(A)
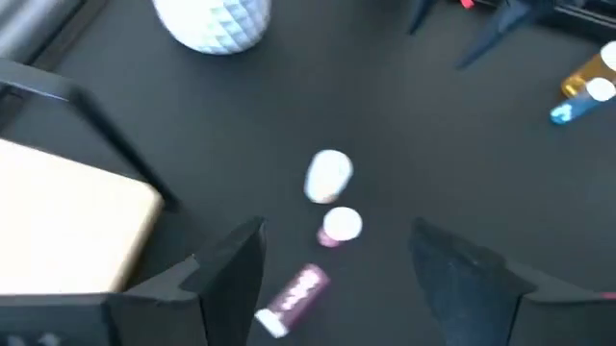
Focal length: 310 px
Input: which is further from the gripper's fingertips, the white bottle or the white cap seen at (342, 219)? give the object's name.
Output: The white bottle
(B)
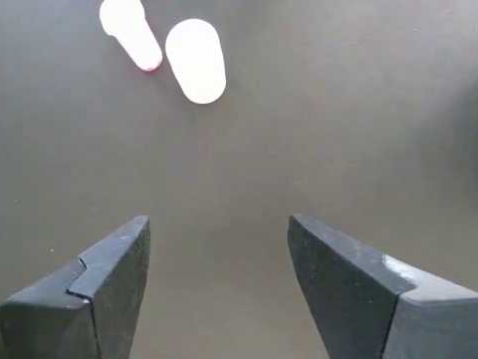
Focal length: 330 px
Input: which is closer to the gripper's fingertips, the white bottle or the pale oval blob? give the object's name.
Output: The pale oval blob
